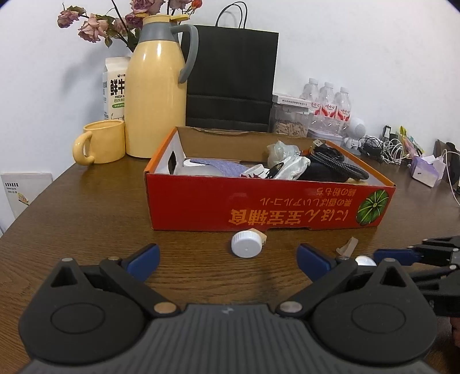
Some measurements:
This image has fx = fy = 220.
Which border of the frame, right or left, lies nearest the yellow mug? -> left
Where should a highlight box go to cover the yellow mug, right or left? -> left
Compared with the white cap at <246, 243>, is the yellow mug the object that calls for a narrower grip from the robot hand? -> no
If a label said the white cap at <246, 243> is shorter than the yellow mug, would the label be inaccurate? -> no
